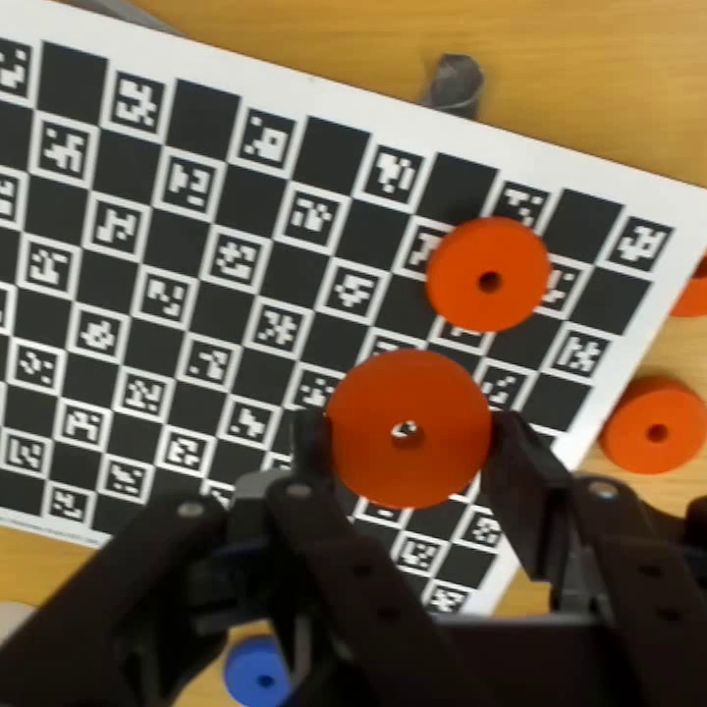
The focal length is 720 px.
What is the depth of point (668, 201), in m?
0.216
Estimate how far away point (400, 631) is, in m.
0.084
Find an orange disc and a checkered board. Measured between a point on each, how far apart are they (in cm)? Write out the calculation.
Orange disc: at (407, 408), depth ≈ 16.0 cm
Checkered board: at (102, 224), depth ≈ 23.5 cm
Gap across the image ≈ 10.2 cm
Depth gap = 23.5 - 16.0 = 7.5 cm
Straight-line distance = sqrt(gap across the image^2 + depth gap^2) = sqrt(10.2^2 + 7.5^2) = 12.7 cm
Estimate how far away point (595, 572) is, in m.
0.101
